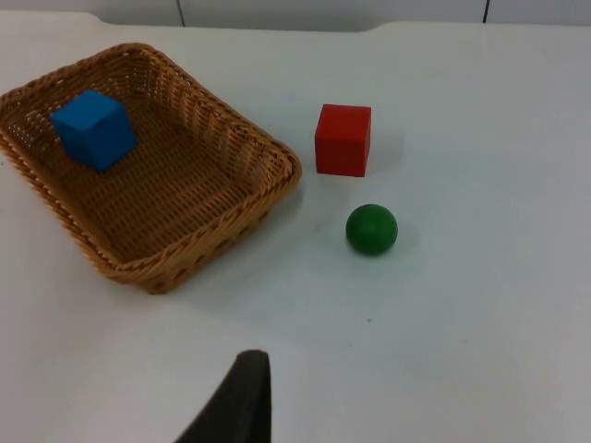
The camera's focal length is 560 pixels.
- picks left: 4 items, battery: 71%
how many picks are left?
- 4 items left
- Give me the depth of the red cube seen at x=342, y=138.
- Roughly 51.0 cm.
- Please identify which of the spot at pixel x=368, y=191 and the green ball seen at x=371, y=229 is nearest the camera.
- The green ball seen at x=371, y=229, by the look of it.
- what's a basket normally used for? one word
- Storage
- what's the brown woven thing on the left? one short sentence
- It's a wicker basket.
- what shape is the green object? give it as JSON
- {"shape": "sphere"}
